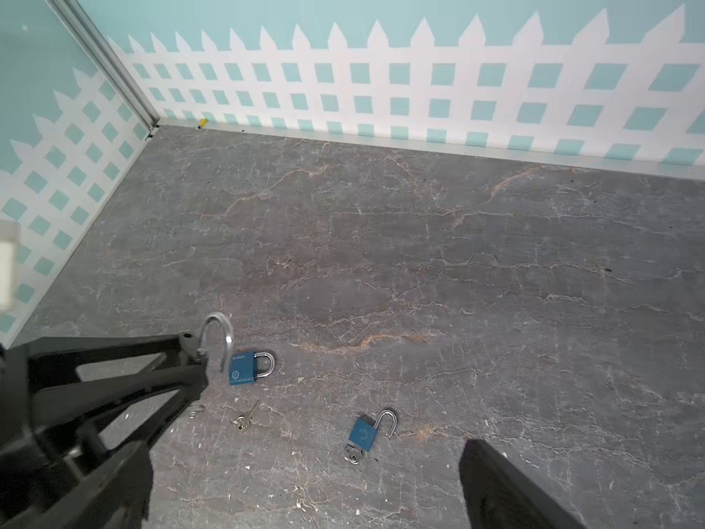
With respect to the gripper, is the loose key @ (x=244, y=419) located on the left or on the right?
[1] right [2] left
2
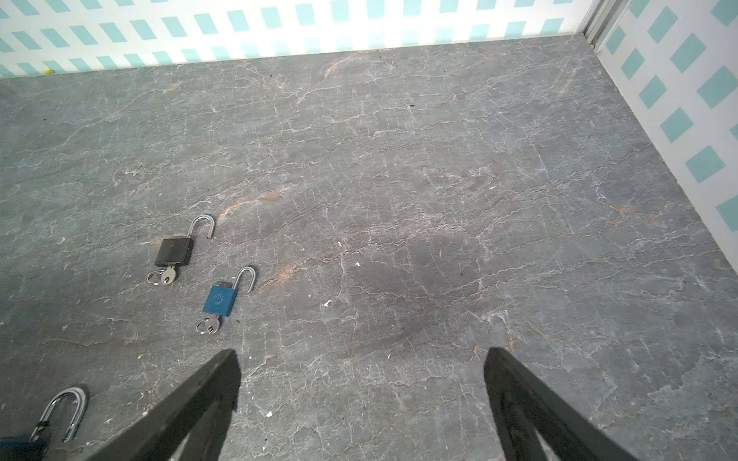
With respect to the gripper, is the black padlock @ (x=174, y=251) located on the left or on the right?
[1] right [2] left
2
